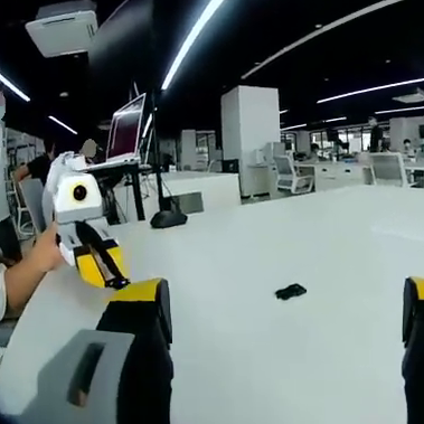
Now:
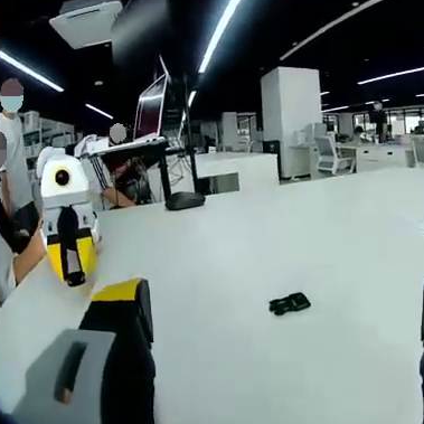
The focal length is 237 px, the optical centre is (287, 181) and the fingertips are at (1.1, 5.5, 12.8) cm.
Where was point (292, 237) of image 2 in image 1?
[276, 248]
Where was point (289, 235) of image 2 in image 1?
[273, 246]
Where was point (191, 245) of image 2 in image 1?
[180, 260]
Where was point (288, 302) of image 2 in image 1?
[289, 290]
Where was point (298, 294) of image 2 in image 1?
[295, 285]
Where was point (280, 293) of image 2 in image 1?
[280, 286]
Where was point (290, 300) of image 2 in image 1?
[291, 289]
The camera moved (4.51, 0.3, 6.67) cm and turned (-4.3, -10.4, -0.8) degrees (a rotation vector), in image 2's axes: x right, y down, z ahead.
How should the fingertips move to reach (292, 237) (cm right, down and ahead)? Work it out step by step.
In image 1: (276, 248)
Lens distortion: small
Corrected for the turn = (276, 248) rotated by (4.3, 10.4, 0.8) degrees = (318, 230)
Shift in x = 318 - 292 = 26 px
Pixels from centre = 318 - 287 = 31 px
Depth = (focal length × move right - pixels from centre × move ahead) / shift = (237 × 4.51 - 31 × 6.67) / 26 = (1068.87 - 206.77) / 26 = 862.1 / 26 = 33.2 cm
Right of the camera ≈ 0.7 cm
Down from the camera ≈ 8.1 cm
From the fingertips = (right, down, depth) - fingertips = (0.7, 8.1, 33.2) - (1.1, 5.5, 12.8) = (-0.4, 2.6, 20.4) cm
Between the fingers? no
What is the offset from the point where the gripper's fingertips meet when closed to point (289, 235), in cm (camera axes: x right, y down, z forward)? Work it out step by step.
In image 1: (273, 246)
Lens distortion: small
Corrected for the turn = (273, 246) rotated by (4.3, 10.4, 0.8) degrees = (315, 228)
Shift in x = 315 - 289 = 26 px
Pixels from centre = 315 - 287 = 28 px
Depth = (focal length × move right - pixels from centre × move ahead) / shift = (237 × 4.51 - 28 × 6.67) / 26 = (1068.87 - 186.76) / 26 = 882.11 / 26 = 33.9 cm
Right of the camera ≈ 0.2 cm
Down from the camera ≈ 7.9 cm
From the fingertips = (right, down, depth) - fingertips = (0.2, 7.9, 33.9) - (1.1, 5.5, 12.8) = (-0.9, 2.4, 21.1) cm
Between the fingers? no
